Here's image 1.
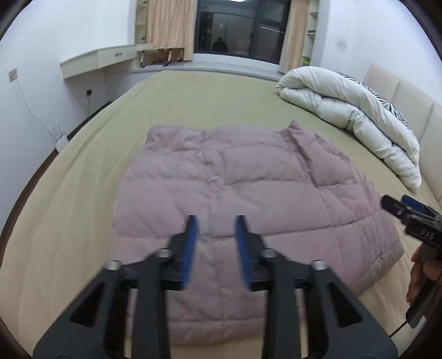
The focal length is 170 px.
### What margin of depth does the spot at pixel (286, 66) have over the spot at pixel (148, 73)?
2.0 ft

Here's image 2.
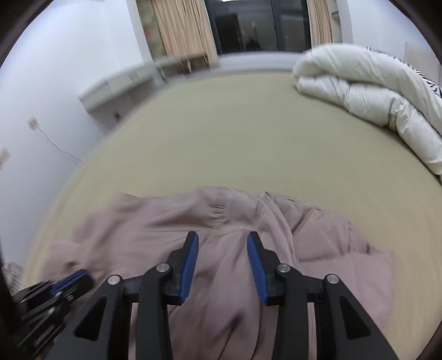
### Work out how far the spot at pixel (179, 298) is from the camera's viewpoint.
0.2 ft

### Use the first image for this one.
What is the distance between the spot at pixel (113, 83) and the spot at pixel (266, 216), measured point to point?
6.9 ft

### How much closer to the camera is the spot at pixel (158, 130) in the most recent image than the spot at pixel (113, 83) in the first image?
3.2 ft

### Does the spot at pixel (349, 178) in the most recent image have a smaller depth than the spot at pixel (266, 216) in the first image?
nope

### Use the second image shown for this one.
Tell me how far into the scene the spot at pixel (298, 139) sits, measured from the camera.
1.0 ft

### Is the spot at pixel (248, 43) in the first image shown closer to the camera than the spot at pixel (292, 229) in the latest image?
nope

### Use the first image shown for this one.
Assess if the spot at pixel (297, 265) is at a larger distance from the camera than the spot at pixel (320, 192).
nope

